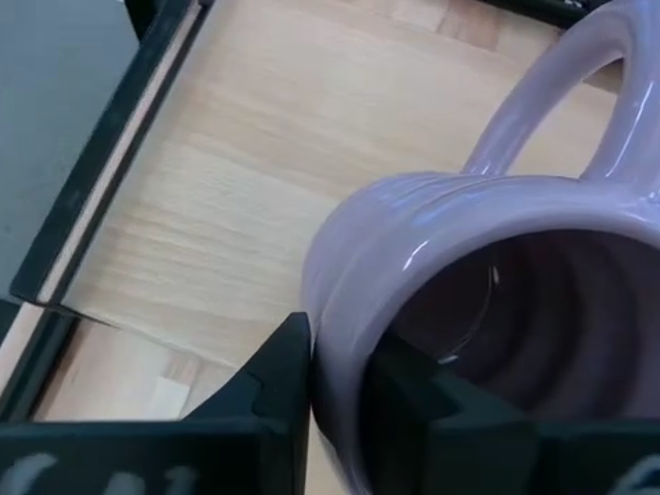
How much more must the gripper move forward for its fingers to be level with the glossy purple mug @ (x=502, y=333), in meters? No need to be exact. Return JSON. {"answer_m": 0.03}
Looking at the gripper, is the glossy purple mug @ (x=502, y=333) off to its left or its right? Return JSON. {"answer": "right"}
